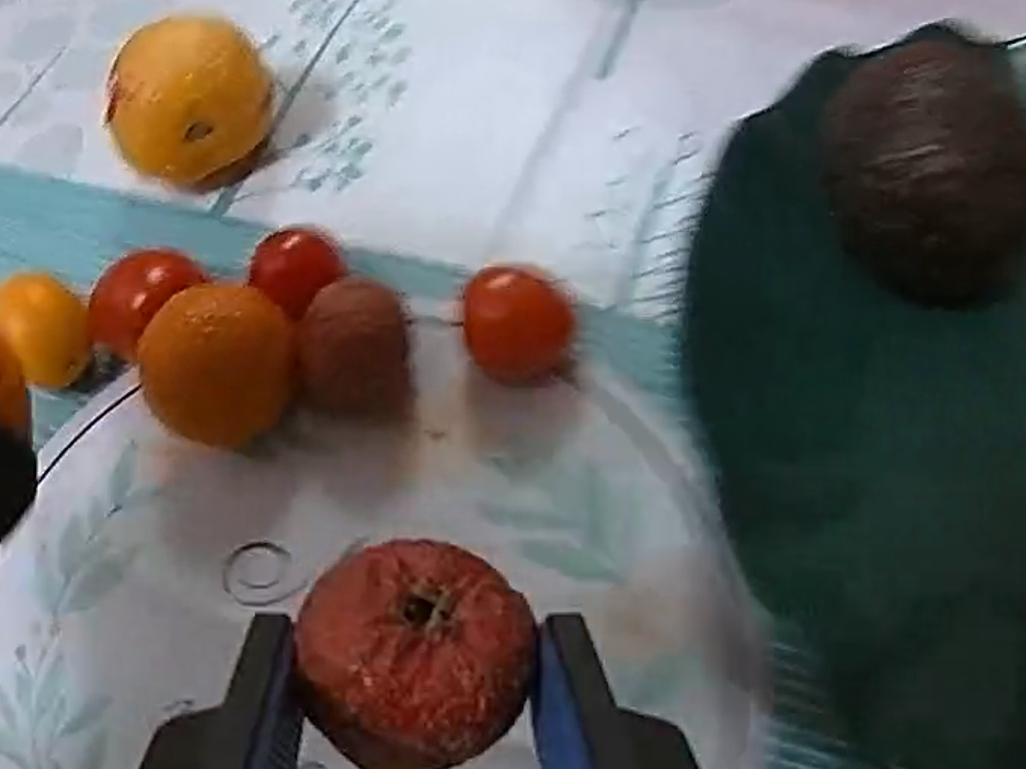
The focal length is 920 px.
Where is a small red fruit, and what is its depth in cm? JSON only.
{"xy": [516, 318], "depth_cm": 20.9}
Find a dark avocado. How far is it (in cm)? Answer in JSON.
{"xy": [927, 134], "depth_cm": 17.7}
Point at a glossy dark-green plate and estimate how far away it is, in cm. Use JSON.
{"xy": [960, 502], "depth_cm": 18.0}
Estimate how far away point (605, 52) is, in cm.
28.0
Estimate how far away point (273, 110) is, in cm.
29.2
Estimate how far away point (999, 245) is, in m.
0.18
